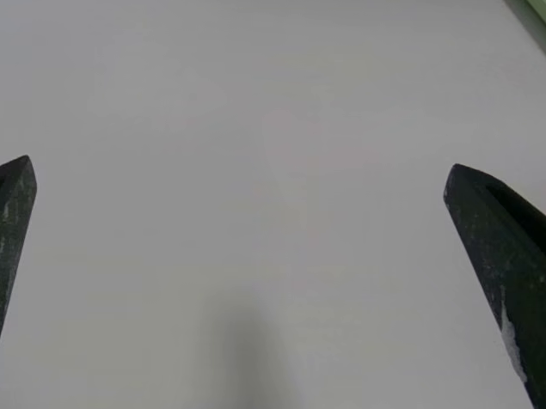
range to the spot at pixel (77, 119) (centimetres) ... 27.6
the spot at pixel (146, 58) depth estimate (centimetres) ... 32.0
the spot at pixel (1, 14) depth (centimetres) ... 34.8
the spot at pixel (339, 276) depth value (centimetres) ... 22.0
